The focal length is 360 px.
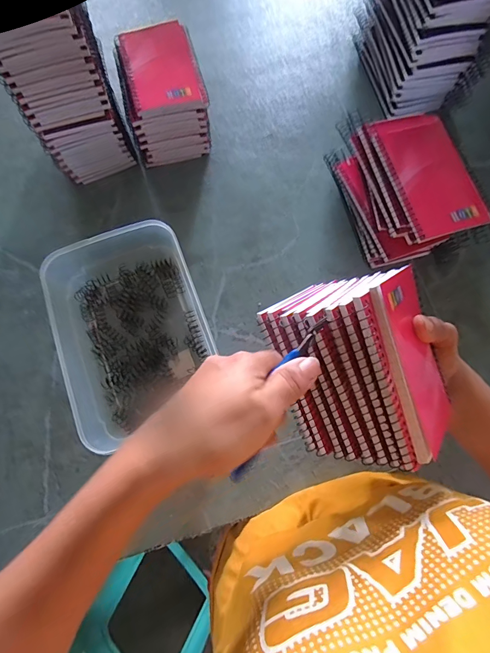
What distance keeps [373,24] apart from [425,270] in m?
0.37

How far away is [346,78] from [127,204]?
39.3cm

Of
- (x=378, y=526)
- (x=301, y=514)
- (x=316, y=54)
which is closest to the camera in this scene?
(x=378, y=526)

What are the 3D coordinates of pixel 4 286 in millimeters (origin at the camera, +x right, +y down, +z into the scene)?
(-322, -53, 478)

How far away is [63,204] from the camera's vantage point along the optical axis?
50.6 cm

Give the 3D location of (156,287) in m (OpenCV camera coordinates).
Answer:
(-0.113, -0.050, 0.459)

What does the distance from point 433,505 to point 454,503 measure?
0.045 feet

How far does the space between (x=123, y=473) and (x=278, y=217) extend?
1.318ft

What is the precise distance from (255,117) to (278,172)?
10.2 centimetres

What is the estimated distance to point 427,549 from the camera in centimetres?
21.2

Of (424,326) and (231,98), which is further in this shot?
(231,98)

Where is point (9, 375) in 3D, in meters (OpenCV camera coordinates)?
(-0.298, 0.063, 0.452)

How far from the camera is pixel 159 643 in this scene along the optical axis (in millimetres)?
1036

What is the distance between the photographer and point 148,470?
17.3cm

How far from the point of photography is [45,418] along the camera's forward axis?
0.43m

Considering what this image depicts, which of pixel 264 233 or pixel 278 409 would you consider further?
pixel 264 233

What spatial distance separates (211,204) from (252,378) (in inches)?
13.92

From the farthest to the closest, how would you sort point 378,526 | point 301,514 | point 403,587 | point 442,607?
point 301,514 → point 378,526 → point 403,587 → point 442,607

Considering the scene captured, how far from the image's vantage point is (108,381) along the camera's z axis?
43.1cm

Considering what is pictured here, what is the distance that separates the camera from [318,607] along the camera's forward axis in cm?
19.8

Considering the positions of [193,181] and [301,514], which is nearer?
[301,514]

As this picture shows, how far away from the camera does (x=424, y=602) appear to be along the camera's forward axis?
184 millimetres

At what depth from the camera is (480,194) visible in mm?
381
